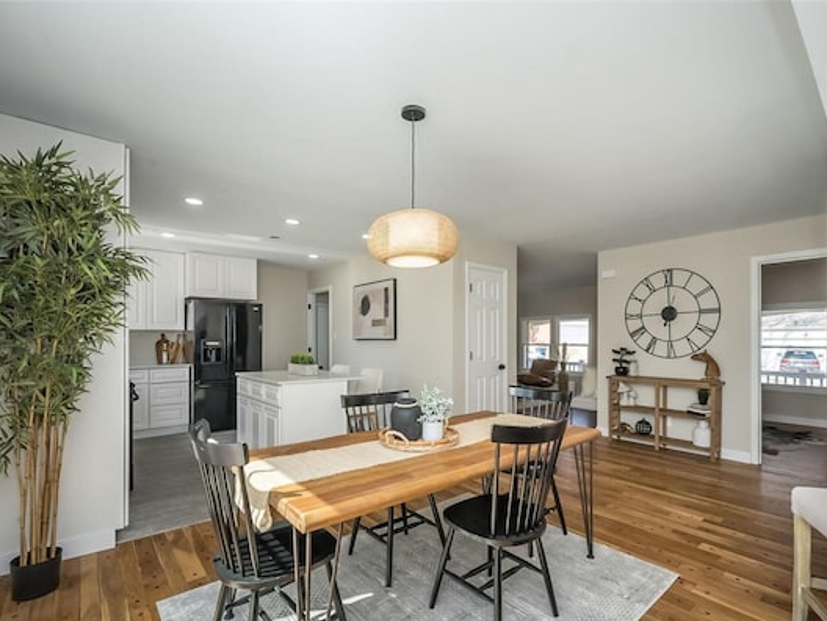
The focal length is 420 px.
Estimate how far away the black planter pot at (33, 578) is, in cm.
201.4
